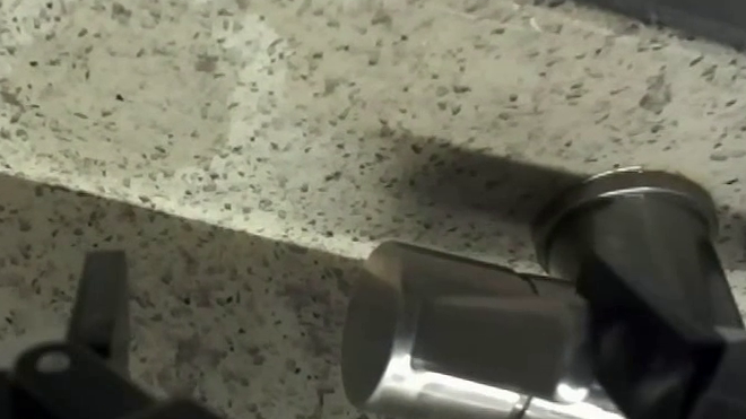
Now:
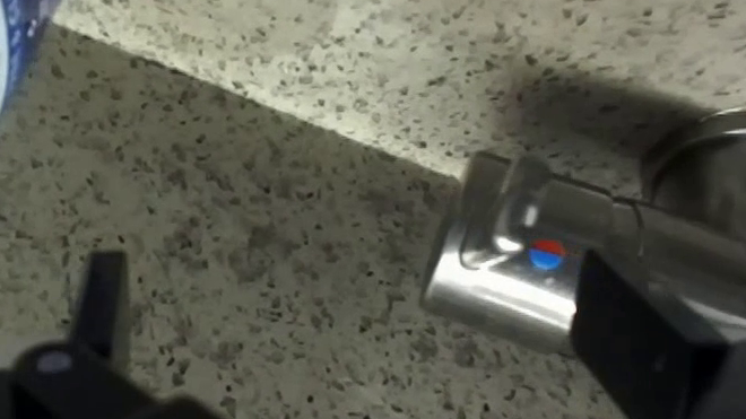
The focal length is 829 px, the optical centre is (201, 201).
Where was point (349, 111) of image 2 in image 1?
[256, 211]
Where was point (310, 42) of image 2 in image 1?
[209, 153]
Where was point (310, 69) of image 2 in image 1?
[212, 178]
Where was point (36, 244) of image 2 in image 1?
out of view
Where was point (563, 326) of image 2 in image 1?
[484, 408]
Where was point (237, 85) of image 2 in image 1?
[144, 199]
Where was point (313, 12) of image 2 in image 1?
[208, 127]
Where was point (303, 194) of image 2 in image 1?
[223, 300]
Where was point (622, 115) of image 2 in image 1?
[506, 188]
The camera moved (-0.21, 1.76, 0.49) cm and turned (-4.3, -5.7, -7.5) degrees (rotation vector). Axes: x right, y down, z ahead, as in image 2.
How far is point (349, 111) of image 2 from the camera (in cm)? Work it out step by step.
Same point in image 1: (256, 211)
Lens distortion: small
Without the rotation = (256, 211) rotated by (4.3, 5.7, 7.5) degrees = (342, 161)
Parallax in y = 161 - 111 = 50 px
Pixels from centre = 161 - 201 = -40 px
Depth = (focal length · move down - pixels from centre · move ahead) / parallax = (829 · 1.76 - (-40) · 0.49) / 50 = (1459.04 - (-19.6)) / 50 = 1478.64 / 50 = 29.6 cm
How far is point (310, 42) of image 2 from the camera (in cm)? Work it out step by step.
Same point in image 1: (209, 153)
Lens distortion: small
Without the rotation = (209, 153) rotated by (4.3, 5.7, 7.5) degrees = (302, 97)
Parallax in y = 97 - 42 = 55 px
Pixels from centre = 97 - 201 = -104 px
Depth = (focal length · move down - pixels from centre · move ahead) / parallax = (829 · 1.76 - (-104) · 0.49) / 55 = (1459.04 - (-50.96)) / 55 = 1510 / 55 = 27.5 cm
